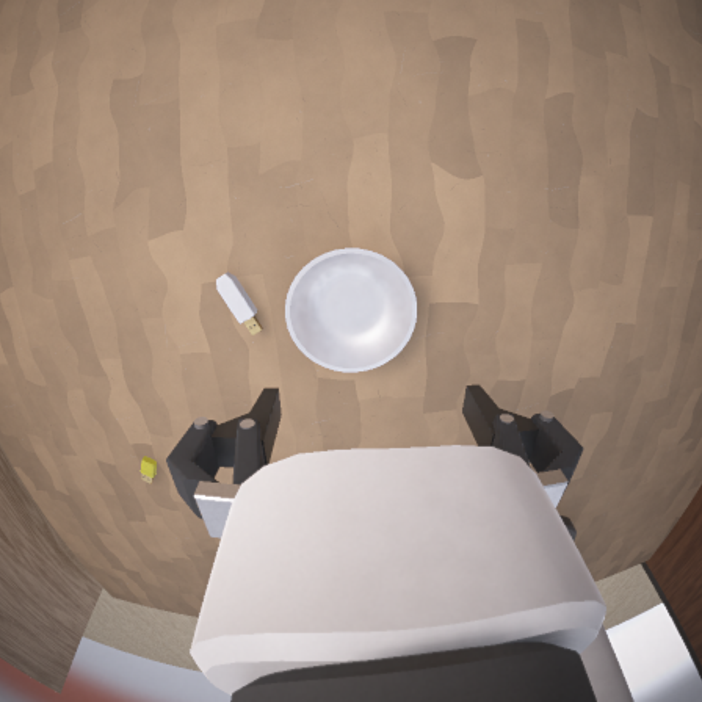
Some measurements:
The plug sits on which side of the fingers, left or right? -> Left.
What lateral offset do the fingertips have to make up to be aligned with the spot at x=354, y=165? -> Left by 0.004 m.
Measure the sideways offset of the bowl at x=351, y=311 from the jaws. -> Left by 0.006 m.
